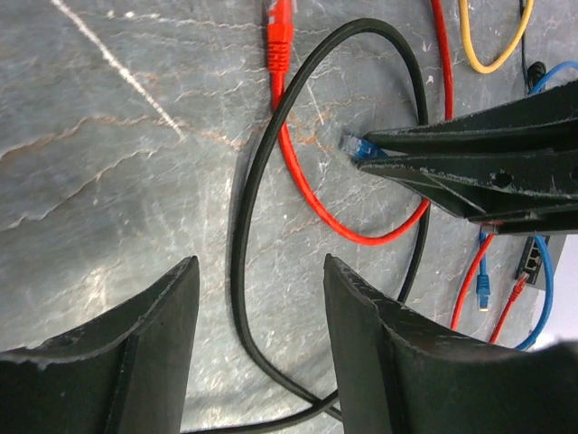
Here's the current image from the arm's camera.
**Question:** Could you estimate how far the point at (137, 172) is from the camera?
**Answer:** 155mm

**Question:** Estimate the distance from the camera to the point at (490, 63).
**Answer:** 365mm

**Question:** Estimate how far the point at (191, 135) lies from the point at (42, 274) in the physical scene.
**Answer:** 80mm

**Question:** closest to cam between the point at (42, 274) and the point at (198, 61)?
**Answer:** the point at (42, 274)

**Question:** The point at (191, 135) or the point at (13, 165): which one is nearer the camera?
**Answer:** the point at (13, 165)

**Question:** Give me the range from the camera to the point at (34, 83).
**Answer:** 124mm

